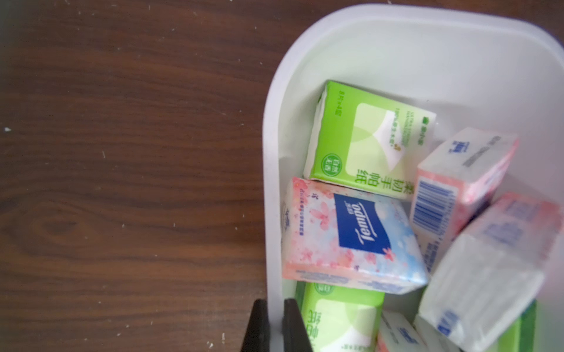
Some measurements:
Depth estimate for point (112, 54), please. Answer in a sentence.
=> Point (112, 54) lies at roughly 0.128 m from the camera.
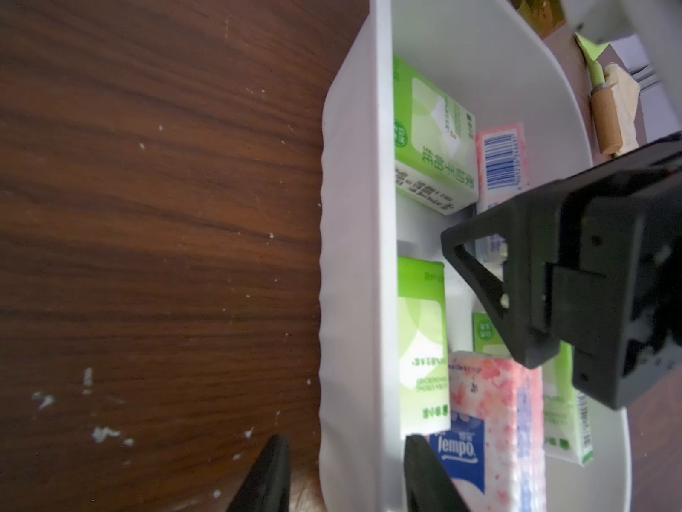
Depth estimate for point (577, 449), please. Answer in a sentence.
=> Point (577, 449) lies at roughly 0.131 m from the camera.
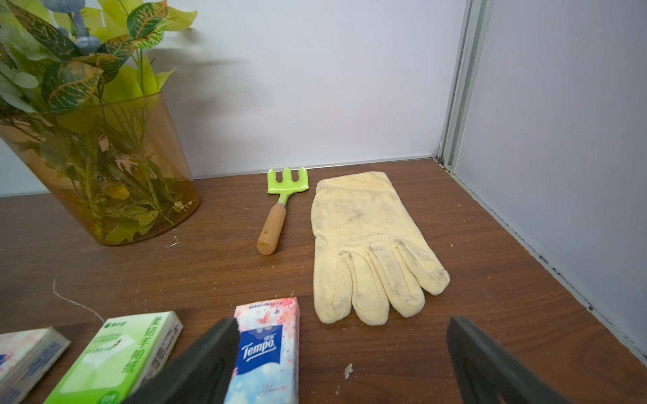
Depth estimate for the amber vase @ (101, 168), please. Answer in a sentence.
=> The amber vase @ (101, 168) lies at roughly 0.282 m from the camera.
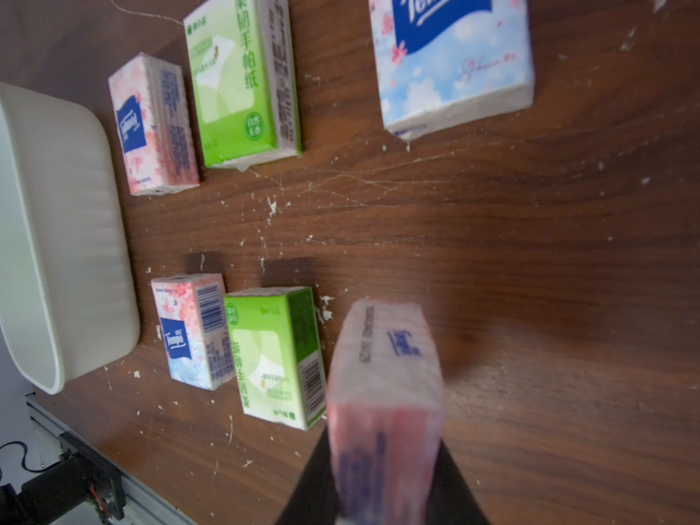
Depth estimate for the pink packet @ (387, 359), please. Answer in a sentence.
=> The pink packet @ (387, 359) lies at roughly 0.074 m from the camera.
